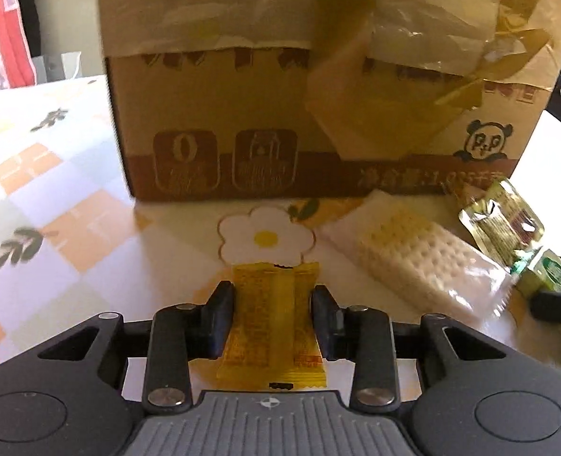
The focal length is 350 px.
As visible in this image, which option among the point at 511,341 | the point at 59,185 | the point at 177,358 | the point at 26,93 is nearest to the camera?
the point at 177,358

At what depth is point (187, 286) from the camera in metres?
0.178

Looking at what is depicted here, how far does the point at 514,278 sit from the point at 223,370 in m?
0.174

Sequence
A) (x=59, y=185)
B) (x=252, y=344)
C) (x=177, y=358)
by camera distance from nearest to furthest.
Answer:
1. (x=177, y=358)
2. (x=252, y=344)
3. (x=59, y=185)

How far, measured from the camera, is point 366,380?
0.229ft

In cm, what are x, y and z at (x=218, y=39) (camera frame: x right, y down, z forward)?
(-2.9, -8.7, 14.7)

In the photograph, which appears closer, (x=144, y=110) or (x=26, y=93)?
(x=144, y=110)

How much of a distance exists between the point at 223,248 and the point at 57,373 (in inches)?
5.49

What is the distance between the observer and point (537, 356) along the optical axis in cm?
15.7

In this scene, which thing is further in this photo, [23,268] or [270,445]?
[23,268]

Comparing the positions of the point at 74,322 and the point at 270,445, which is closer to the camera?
the point at 270,445

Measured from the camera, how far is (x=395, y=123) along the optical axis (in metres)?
0.191

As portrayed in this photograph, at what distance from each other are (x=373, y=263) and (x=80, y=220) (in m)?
0.177

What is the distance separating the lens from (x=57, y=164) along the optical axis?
23.9cm

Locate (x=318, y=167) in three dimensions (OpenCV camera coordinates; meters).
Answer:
(0.023, -0.036, 0.212)

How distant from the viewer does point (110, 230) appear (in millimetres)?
198

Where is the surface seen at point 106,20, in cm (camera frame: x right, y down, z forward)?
(-8.1, -9.5, 13.1)

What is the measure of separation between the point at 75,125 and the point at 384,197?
10.67 inches

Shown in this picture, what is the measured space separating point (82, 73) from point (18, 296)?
134.2 centimetres

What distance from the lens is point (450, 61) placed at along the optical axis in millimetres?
162

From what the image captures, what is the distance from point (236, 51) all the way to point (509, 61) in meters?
0.160

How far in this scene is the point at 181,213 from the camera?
213 millimetres

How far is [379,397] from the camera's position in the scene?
63 millimetres
